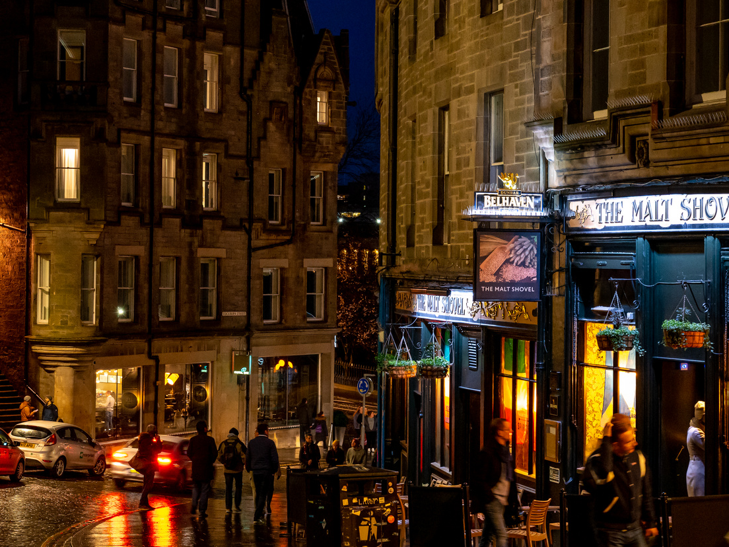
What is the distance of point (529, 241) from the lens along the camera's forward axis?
18.1m

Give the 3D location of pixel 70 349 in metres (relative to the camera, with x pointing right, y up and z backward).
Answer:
(-10.10, -2.60, -39.42)

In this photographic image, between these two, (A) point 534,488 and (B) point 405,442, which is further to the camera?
(B) point 405,442

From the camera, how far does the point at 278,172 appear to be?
46992mm

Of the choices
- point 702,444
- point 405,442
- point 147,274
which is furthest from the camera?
point 147,274

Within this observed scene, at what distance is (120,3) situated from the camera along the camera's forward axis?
40327 millimetres

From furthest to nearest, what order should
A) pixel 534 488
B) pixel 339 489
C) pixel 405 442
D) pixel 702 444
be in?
pixel 405 442 > pixel 534 488 > pixel 702 444 > pixel 339 489

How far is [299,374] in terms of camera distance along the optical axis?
4793 centimetres

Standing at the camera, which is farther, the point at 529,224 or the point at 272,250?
the point at 272,250

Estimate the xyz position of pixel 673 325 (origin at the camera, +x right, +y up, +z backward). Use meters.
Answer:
(4.09, -0.69, -15.02)

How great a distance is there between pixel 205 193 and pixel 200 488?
23.2 metres

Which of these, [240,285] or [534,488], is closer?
[534,488]

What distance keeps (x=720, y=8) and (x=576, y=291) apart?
15.9ft

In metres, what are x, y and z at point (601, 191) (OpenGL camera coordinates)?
(3.56, 1.23, -17.05)

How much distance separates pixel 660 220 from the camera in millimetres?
15802

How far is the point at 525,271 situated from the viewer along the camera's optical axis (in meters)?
18.1

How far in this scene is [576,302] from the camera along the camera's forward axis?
17871 millimetres

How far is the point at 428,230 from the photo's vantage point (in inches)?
953

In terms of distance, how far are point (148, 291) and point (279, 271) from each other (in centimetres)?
678

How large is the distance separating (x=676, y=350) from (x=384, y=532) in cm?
566

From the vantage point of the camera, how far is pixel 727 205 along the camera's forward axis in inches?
581

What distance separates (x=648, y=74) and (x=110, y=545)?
1101 cm

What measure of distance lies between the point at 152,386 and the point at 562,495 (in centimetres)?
3013
